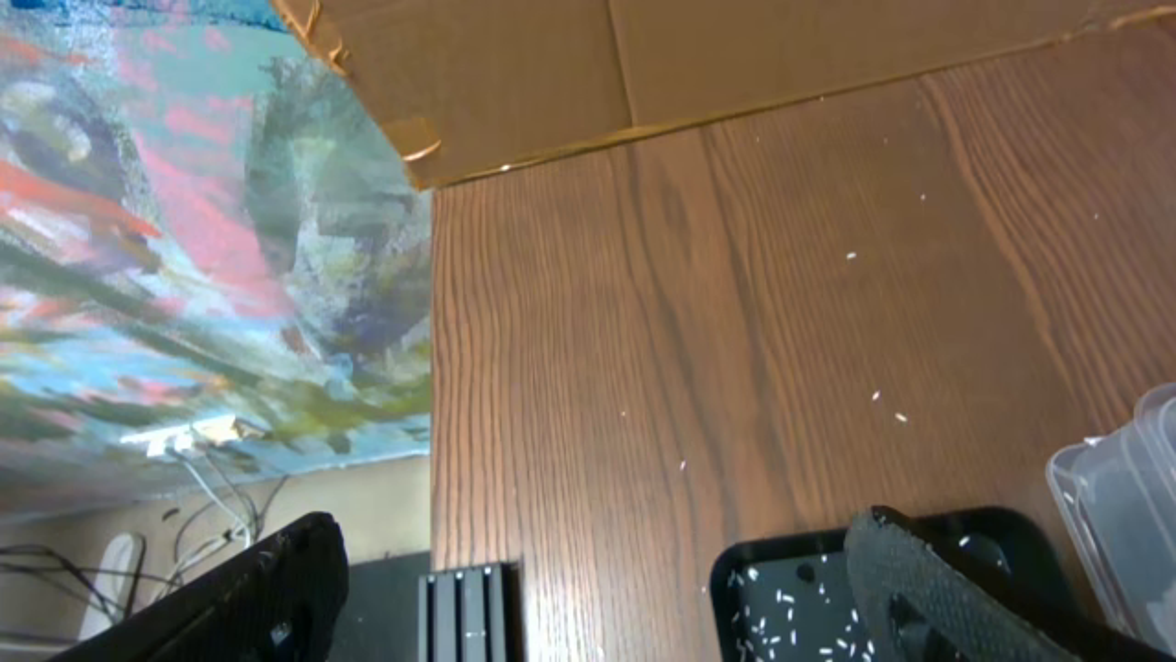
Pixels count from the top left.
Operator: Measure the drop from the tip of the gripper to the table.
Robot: The tips are 32.4 centimetres up.
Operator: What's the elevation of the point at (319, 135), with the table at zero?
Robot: Its height is 7.9 centimetres.
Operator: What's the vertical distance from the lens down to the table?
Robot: It's 42.3 centimetres up.
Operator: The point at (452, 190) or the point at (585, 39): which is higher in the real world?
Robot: It's the point at (585, 39).
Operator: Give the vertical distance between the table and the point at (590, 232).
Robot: It's 0.0 centimetres up.
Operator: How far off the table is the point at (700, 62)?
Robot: It's 6.7 centimetres up.
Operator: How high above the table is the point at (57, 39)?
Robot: It's 21.2 centimetres up.
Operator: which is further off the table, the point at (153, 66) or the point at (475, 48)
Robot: It's the point at (153, 66).
